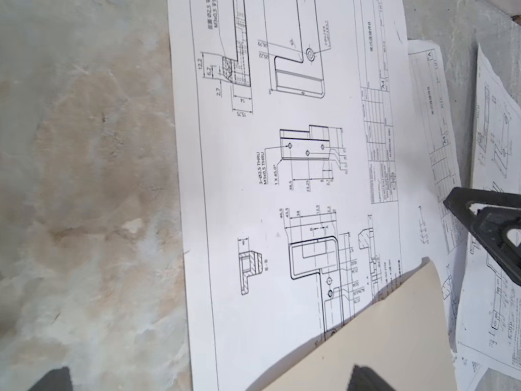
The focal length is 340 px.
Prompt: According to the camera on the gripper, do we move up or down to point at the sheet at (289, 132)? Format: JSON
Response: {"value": "up"}

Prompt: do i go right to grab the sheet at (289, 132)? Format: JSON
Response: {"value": true}

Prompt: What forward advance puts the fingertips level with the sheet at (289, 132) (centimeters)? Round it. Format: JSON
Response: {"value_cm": 12}

